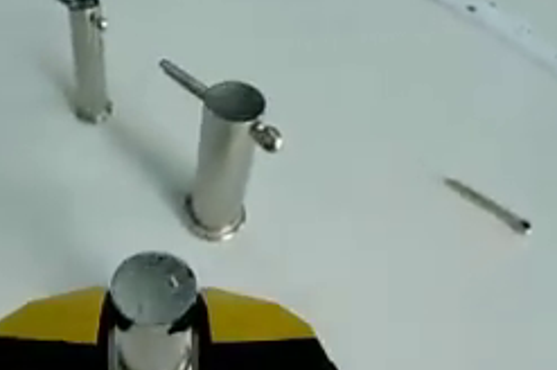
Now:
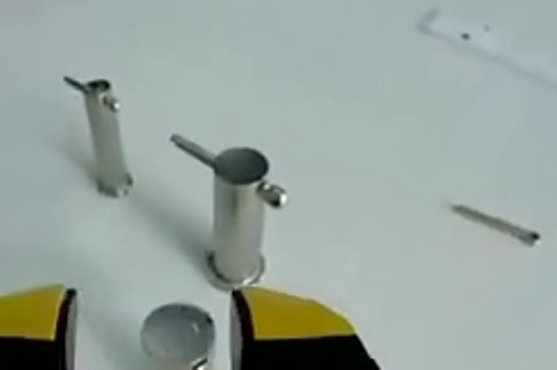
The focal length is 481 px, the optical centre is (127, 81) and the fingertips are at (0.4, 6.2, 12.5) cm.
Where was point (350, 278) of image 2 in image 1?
[332, 241]
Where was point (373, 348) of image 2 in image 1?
[332, 348]
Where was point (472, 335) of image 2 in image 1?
[452, 319]
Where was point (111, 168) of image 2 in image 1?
[92, 92]
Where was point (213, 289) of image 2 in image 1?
[190, 237]
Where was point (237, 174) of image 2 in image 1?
[230, 110]
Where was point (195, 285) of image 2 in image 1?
[172, 231]
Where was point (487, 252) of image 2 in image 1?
[475, 235]
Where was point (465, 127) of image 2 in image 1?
[463, 100]
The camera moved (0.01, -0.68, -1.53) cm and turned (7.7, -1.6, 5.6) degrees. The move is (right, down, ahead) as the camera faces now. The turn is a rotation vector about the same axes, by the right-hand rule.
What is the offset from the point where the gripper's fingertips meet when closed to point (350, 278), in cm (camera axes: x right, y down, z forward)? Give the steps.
Match in image 1: (332, 241)
Lens distortion: too large to triangulate
Estimated depth ≈ 17.9 cm
Right of the camera ≈ 9.6 cm
Down from the camera ≈ 8.5 cm
From the fingertips = (right, down, depth) - fingertips = (9.6, 8.5, 17.9) - (0.4, 6.2, 12.5) = (9.2, 2.3, 5.4) cm
Is that point where the fingertips would close? no
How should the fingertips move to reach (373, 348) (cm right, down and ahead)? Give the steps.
Match in image 1: (332, 348)
Lens distortion: too large to triangulate
Estimated depth ≈ 15.0 cm
Right of the camera ≈ 9.7 cm
Down from the camera ≈ 10.6 cm
From the fingertips = (right, down, depth) - fingertips = (9.7, 10.6, 15.0) - (0.4, 6.2, 12.5) = (9.3, 4.4, 2.5) cm
Is that point where the fingertips would close? no
